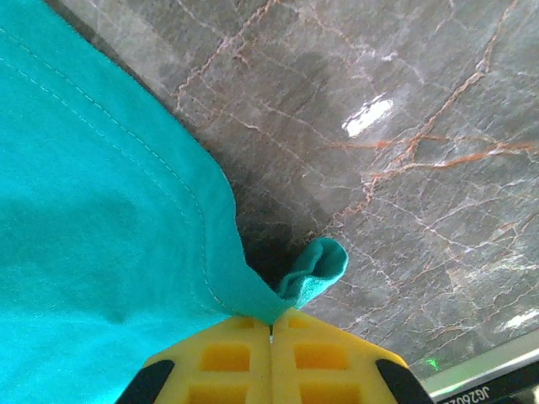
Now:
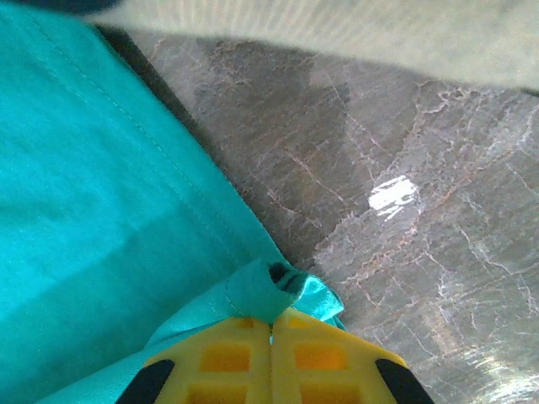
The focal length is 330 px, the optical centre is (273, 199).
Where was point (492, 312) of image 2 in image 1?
out of view
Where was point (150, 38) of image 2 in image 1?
out of view
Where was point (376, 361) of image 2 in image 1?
on the gripper
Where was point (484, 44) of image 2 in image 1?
out of view
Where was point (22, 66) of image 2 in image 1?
out of view
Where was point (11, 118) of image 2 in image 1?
out of view
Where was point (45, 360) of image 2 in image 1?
out of view
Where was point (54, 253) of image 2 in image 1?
out of view
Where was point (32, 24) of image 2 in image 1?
out of view
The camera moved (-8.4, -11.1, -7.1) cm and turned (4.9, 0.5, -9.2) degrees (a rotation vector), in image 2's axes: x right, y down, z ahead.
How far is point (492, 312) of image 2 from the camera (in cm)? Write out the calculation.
Match in image 1: out of view, so can't triangulate
Depth by eye ≈ 14.3 cm
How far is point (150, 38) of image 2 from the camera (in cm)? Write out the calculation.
Match in image 1: out of view, so can't triangulate
Depth by eye ≈ 9.1 cm
